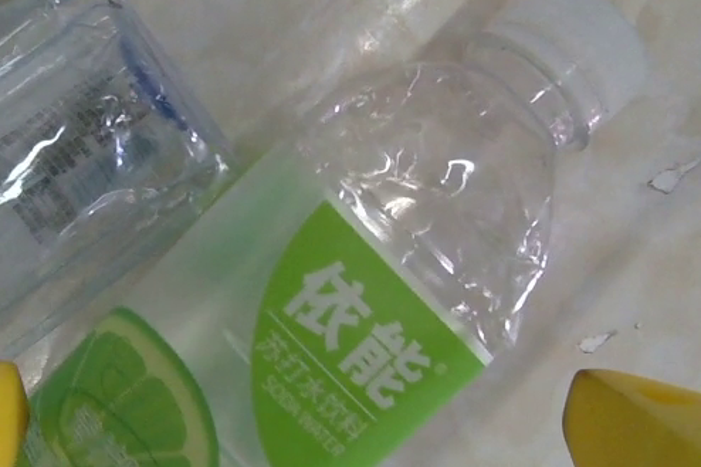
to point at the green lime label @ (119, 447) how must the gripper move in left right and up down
30 millimeters to the left / 8 millimeters down
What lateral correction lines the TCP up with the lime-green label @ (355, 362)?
10 millimeters to the right
